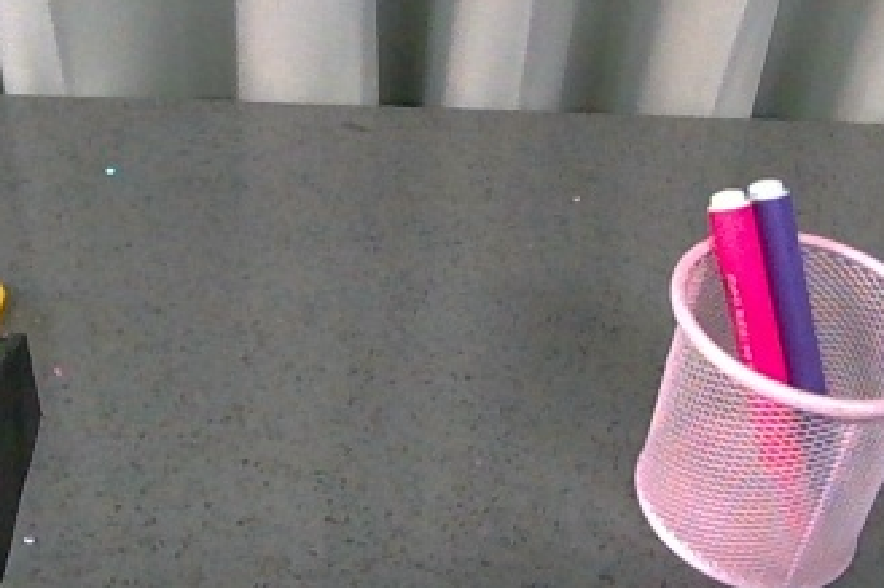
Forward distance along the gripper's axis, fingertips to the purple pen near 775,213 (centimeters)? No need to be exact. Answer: 21 centimeters.
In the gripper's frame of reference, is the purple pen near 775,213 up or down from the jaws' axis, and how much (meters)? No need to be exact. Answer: Down 0.12 meters.
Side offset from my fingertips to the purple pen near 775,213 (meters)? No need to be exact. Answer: Right 0.12 meters.
